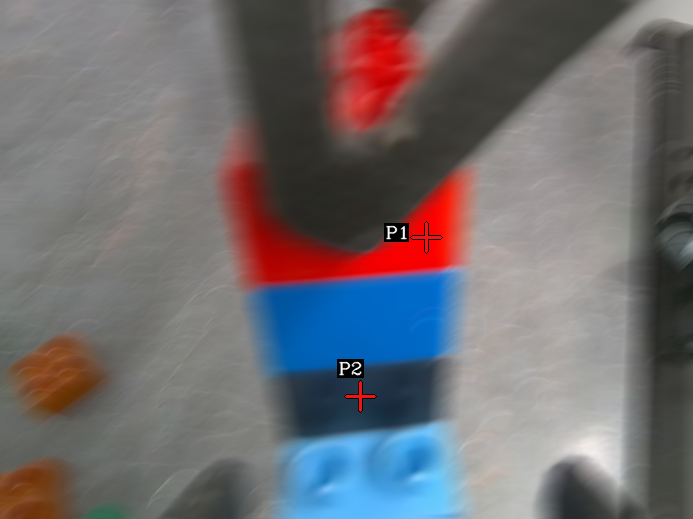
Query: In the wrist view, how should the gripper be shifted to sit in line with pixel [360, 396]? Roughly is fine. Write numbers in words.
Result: one centimetre left, two centimetres up
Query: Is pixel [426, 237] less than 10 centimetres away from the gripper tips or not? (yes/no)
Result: yes
